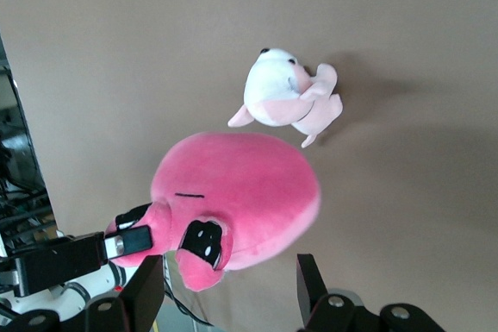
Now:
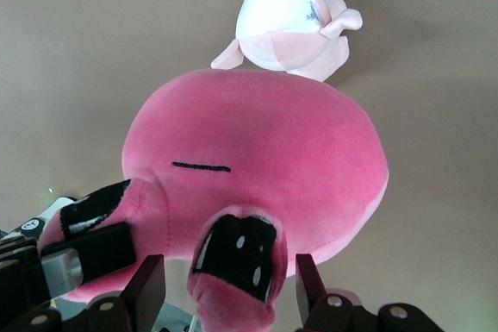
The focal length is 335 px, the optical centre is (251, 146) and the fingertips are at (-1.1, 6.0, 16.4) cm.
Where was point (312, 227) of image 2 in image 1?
[252, 229]
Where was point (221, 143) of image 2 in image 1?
[200, 181]
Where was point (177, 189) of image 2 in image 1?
[177, 208]
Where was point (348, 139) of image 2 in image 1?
[278, 176]
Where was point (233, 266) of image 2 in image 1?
[195, 245]
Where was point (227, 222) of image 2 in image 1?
[194, 224]
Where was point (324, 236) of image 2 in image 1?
[263, 235]
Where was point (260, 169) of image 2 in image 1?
[220, 196]
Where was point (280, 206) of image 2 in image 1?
[231, 217]
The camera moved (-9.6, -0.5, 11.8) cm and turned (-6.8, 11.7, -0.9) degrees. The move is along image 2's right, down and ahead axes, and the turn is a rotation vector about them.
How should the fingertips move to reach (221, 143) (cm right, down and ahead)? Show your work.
In image 1: (200, 181)
Lens distortion: small
With the camera's turn undone = (200, 181) rotated by (6.8, -11.7, 0.9) degrees = (127, 140)
Disparity in x = 127 - 221 = -94 px
Pixels from centre = 127 - 251 = -124 px
Depth = (focal length · move right - pixels from centre · move ahead) / disparity = (335 · (-9.6) - (-124) · 11.8) / (-94) = (-3216 - (-1463.2)) / (-94) = -1752.8 / (-94) = 18.6 cm
Right of the camera = (x - centre x) · depth / focal length = (221 - 251) · 18.6 / 335 = -1.7 cm
Down from the camera = (y - centre y) · depth / focal length = (143 - 146) · 18.6 / 335 = -0.2 cm
Offset = (right, down, depth) - fingertips = (-1.7, -0.2, 18.6) - (-1.1, 6.0, 16.4) = (-0.6, -6.2, 2.2) cm
Would closing now pinch that exact spot? no
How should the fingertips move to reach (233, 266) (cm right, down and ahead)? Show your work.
In image 1: (195, 245)
Lens distortion: small
With the camera's turn undone = (195, 245) rotated by (6.8, -11.7, 0.9) degrees = (122, 206)
Disparity in x = 122 - 233 = -111 px
Pixels from centre = 122 - 251 = -129 px
Depth = (focal length · move right - pixels from centre · move ahead) / disparity = (335 · (-9.6) - (-129) · 11.8) / (-111) = (-3216 - (-1522.2)) / (-111) = -1693.8 / (-111) = 15.3 cm
Right of the camera = (x - centre x) · depth / focal length = (233 - 251) · 15.3 / 335 = -0.8 cm
Down from the camera = (y - centre y) · depth / focal length = (266 - 146) · 15.3 / 335 = 5.5 cm
Offset = (right, down, depth) - fingertips = (-0.8, 5.5, 15.3) - (-1.1, 6.0, 16.4) = (0.3, -0.5, -1.1) cm
Would closing now pinch that exact spot? yes
